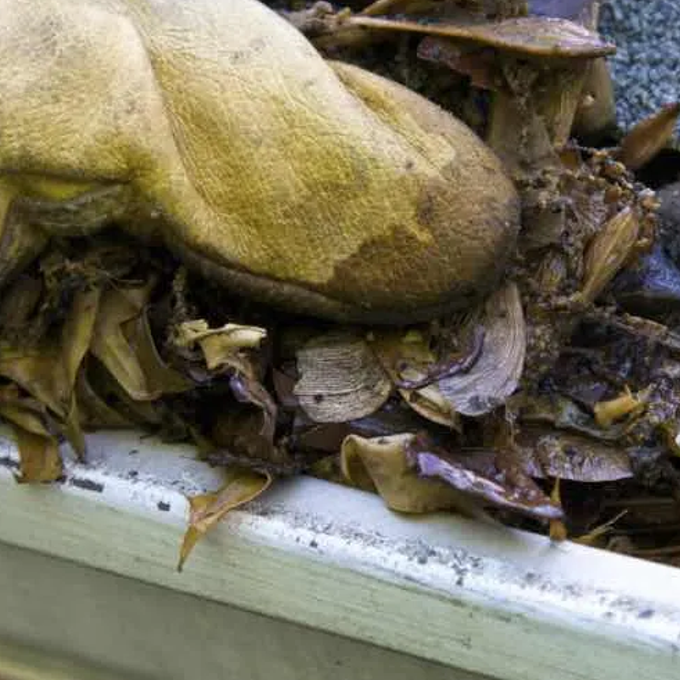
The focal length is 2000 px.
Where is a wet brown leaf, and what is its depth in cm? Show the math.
Position in the image: (502, 33)
Edge pixels: (351, 18), (612, 45)
Size in the image = √((612 - 351)² + (45 - 18)²) = 262 px
Physical size ≈ 5.8 cm
Depth = focal length × physical size / size in the image = 2000 × 5.8 / 262 = 44.3 cm
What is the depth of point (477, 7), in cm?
45.3
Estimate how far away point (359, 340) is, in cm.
42.7
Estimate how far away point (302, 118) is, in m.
0.41
